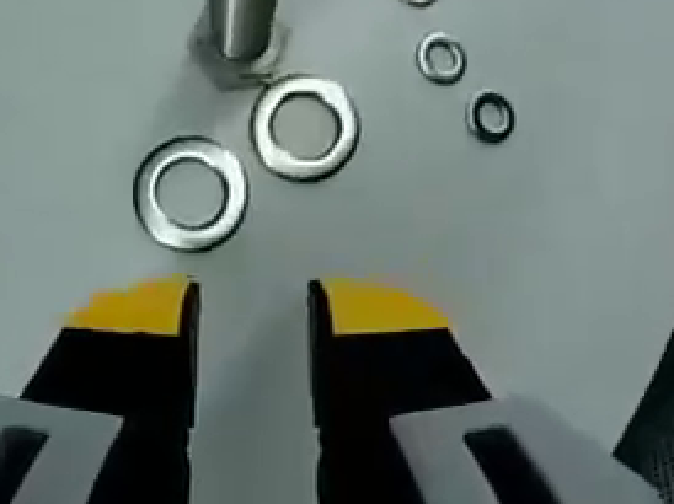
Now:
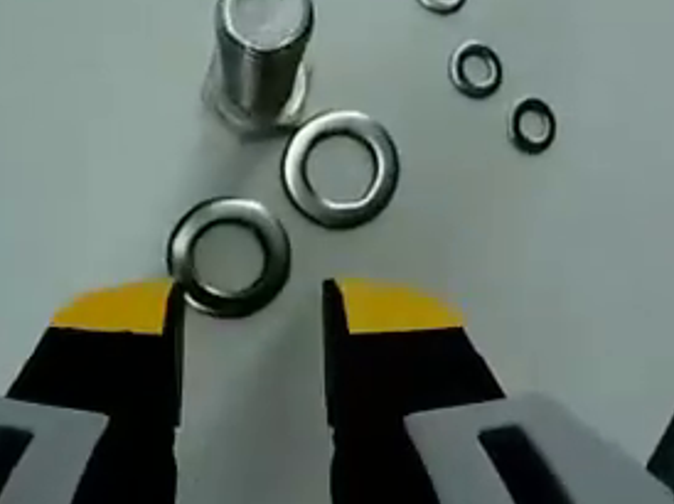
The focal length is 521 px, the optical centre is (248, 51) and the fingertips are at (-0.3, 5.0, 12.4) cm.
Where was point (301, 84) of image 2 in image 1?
[277, 40]
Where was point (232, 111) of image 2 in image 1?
[211, 56]
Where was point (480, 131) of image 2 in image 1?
[440, 115]
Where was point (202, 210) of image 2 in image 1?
[171, 146]
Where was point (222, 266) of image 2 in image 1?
[183, 201]
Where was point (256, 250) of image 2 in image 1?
[216, 191]
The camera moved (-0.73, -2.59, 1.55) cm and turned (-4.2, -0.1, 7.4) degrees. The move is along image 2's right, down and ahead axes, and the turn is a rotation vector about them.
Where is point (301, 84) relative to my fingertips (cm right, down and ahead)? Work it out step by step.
In image 1: (277, 40)
Lens distortion: small
With the camera's turn undone = (277, 40) rotated by (4.2, 0.1, -7.4) degrees = (274, -2)
Shift in y = -2 - 84 = -86 px
Pixels from centre = -2 - 51 = -53 px
Depth = (focal length * move down - pixels from centre * move ahead) / shift = (521 * (-2.59) - (-53) * 1.55) / (-86) = (-1349.39 - (-82.15)) / (-86) = -1267.24 / (-86) = 14.7 cm
Right of the camera = (x - centre x) * depth / focal length = (301 - 248) * 14.7 / 521 = 1.5 cm
Down from the camera = (y - centre y) * depth / focal length = (84 - 51) * 14.7 / 521 = 0.9 cm
Offset = (right, down, depth) - fingertips = (1.5, 0.9, 14.7) - (-0.3, 5.0, 12.4) = (1.8, -4.1, 2.3) cm
Between the fingers? no
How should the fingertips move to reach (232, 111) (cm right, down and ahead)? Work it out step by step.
In image 1: (211, 56)
Lens distortion: small
With the camera's turn undone = (211, 56) rotated by (4.2, 0.1, -7.4) degrees = (210, 23)
Shift in y = 23 - 111 = -88 px
Pixels from centre = 23 - 51 = -28 px
Depth = (focal length * move down - pixels from centre * move ahead) / shift = (521 * (-2.59) - (-28) * 1.55) / (-88) = (-1349.39 - (-43.4)) / (-88) = -1305.99 / (-88) = 14.8 cm
Right of the camera = (x - centre x) * depth / focal length = (232 - 248) * 14.8 / 521 = -0.5 cm
Down from the camera = (y - centre y) * depth / focal length = (111 - 51) * 14.8 / 521 = 1.7 cm
Offset = (right, down, depth) - fingertips = (-0.5, 1.7, 14.8) - (-0.3, 5.0, 12.4) = (-0.2, -3.3, 2.4) cm
Between the fingers? no
